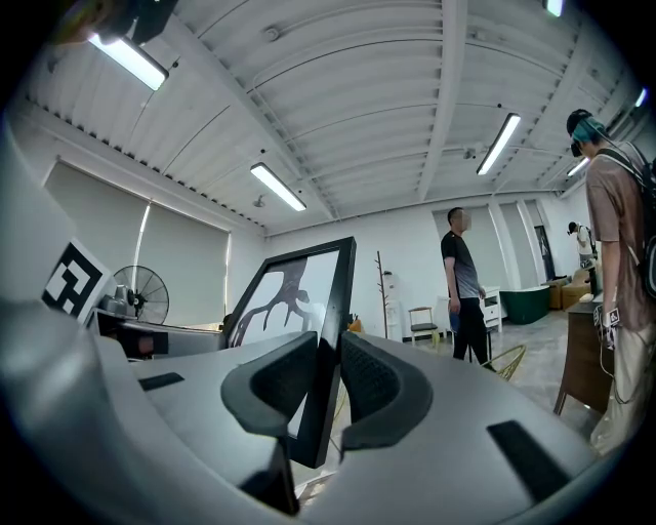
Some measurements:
Prompt: Checking: how far is pixel (241, 206) from my camera right now in meters? Leave out the unit.
Response: 2.90

Prompt: Identify the one closer to the camera: pixel (263, 249) or pixel (308, 182).
Response: pixel (308, 182)

Prompt: Checking: how far is pixel (378, 137) from my camera right now in meters? Leave out the unit.
Response: 1.66

